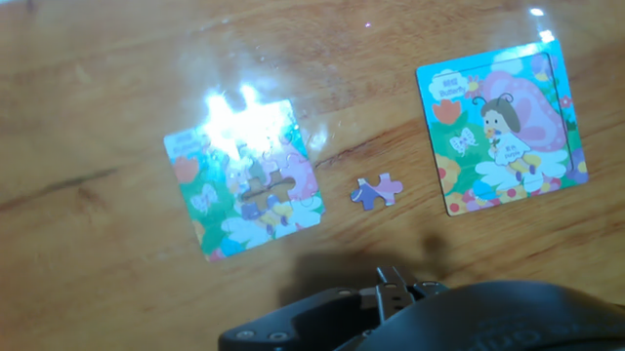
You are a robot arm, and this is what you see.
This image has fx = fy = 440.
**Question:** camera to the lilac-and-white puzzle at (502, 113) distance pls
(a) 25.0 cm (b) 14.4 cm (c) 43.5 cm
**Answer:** c

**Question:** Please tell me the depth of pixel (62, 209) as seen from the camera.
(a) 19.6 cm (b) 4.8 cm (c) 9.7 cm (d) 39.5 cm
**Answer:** d

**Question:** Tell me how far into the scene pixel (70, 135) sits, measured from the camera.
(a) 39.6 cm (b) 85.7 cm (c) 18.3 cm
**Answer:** a

